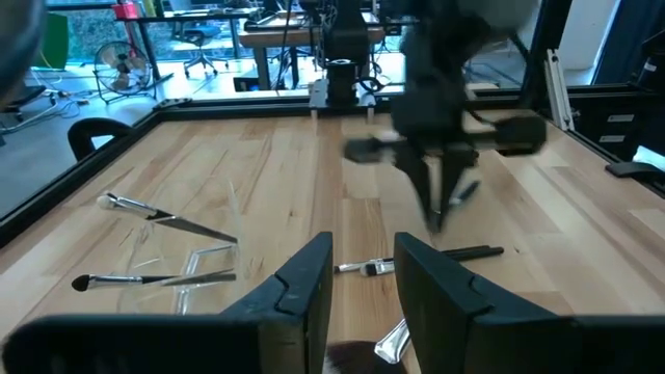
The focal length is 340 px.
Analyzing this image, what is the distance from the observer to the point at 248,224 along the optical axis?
1.212 feet

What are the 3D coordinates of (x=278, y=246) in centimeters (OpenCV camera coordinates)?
(-5.6, 5.7, 33.7)

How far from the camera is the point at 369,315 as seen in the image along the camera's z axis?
0.265 m

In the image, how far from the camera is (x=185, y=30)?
3893mm

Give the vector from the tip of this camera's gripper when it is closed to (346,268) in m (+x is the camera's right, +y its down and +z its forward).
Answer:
(0.001, 0.052, 0.196)

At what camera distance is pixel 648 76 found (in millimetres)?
630

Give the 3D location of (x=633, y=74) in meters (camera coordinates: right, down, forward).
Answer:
(0.588, -0.229, 0.656)

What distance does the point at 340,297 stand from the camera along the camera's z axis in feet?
0.921

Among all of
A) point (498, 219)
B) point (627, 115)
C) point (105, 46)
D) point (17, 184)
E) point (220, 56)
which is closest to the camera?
point (498, 219)

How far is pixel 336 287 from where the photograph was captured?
0.289 meters

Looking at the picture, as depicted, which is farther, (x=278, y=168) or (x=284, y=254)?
(x=278, y=168)

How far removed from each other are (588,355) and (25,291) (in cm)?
40.8

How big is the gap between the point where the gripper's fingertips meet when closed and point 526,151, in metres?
0.235

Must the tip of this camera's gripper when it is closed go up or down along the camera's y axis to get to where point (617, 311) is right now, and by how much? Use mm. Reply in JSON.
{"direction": "down", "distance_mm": 74}

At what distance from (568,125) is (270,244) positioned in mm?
525

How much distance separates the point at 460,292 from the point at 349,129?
0.532 m

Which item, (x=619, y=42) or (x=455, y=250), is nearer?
(x=455, y=250)

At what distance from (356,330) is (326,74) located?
1.593ft

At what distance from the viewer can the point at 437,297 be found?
7.3 cm

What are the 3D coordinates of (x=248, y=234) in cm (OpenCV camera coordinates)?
(-9.1, 4.6, 35.5)

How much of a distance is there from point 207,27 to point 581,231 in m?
4.493

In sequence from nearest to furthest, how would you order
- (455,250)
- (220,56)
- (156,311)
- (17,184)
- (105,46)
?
(156,311) < (455,250) < (17,184) < (105,46) < (220,56)

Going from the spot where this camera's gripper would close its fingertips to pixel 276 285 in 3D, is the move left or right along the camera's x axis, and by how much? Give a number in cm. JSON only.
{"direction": "left", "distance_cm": 2.2}

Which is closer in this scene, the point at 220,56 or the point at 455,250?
the point at 455,250

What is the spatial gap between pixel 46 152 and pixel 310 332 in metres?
3.277

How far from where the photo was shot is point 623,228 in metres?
0.338

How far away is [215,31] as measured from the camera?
400.0cm
